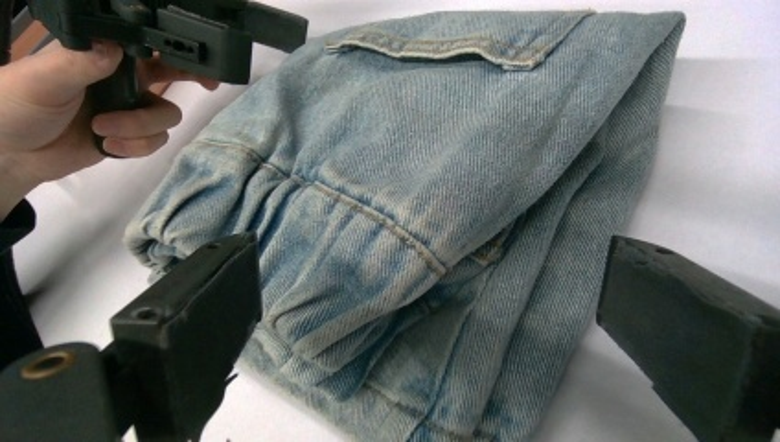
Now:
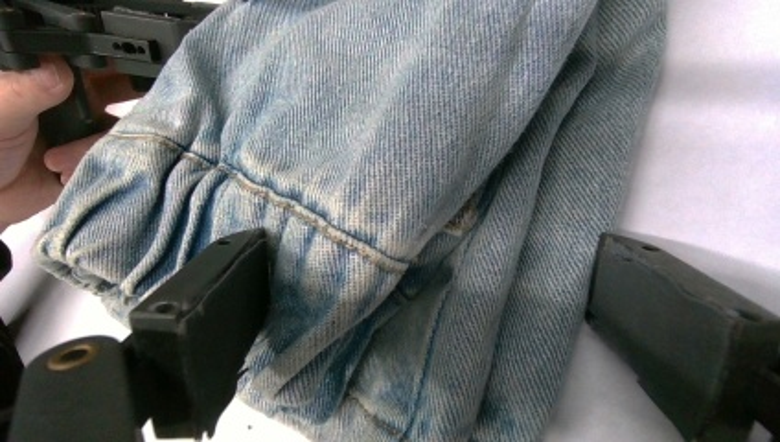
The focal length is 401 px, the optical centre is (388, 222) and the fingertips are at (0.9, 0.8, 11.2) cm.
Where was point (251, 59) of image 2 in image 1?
[333, 99]
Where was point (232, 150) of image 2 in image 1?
[310, 166]
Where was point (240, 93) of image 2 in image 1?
[320, 123]
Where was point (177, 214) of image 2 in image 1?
[254, 213]
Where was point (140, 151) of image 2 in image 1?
[230, 158]
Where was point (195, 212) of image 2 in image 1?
[271, 211]
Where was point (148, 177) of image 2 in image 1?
[233, 180]
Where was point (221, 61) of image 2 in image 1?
[303, 95]
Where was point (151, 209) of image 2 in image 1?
[233, 205]
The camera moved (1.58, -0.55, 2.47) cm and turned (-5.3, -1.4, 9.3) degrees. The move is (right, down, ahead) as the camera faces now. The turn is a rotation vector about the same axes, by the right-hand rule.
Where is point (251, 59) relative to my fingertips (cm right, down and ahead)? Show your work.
Match in image 1: (333, 99)
Lens distortion: small
With the camera's turn undone = (333, 99) rotated by (5.3, 1.4, -9.3) degrees = (319, 68)
Parallax in x = 319 - 251 = 68 px
Pixels from centre = 319 - 388 = -69 px
Depth = (focal length * move right - pixels from centre * move ahead) / parallax = (401 * 1.58 - (-69) * 2.47) / 68 = (633.58 - (-170.43)) / 68 = 804.01 / 68 = 11.8 cm
Right of the camera = (x - centre x) * depth / focal length = (251 - 388) * 11.8 / 401 = -4.0 cm
Down from the camera = (y - centre y) * depth / focal length = (59 - 222) * 11.8 / 401 = -4.8 cm
From the fingertips = (right, down, depth) - fingertips = (-4.0, -4.8, 11.8) - (0.9, 0.8, 11.2) = (-4.9, -5.6, 0.6) cm
Would closing now pinch that exact spot? no
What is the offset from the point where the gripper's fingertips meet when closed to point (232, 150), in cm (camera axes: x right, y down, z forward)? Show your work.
Match in image 1: (310, 166)
Lens distortion: small
With the camera's turn undone = (310, 166) rotated by (5.3, 1.4, -9.3) degrees = (308, 141)
Parallax in x = 308 - 232 = 76 px
Pixels from centre = 308 - 388 = -80 px
Depth = (focal length * move right - pixels from centre * move ahead) / parallax = (401 * 1.58 - (-80) * 2.47) / 76 = (633.58 - (-197.6)) / 76 = 831.18 / 76 = 10.9 cm
Right of the camera = (x - centre x) * depth / focal length = (232 - 388) * 10.9 / 401 = -4.2 cm
Down from the camera = (y - centre y) * depth / focal length = (150 - 222) * 10.9 / 401 = -2.0 cm
From the fingertips = (right, down, depth) - fingertips = (-4.2, -2.0, 10.9) - (0.9, 0.8, 11.2) = (-5.1, -2.8, -0.3) cm
Would closing now pinch that exact spot? no
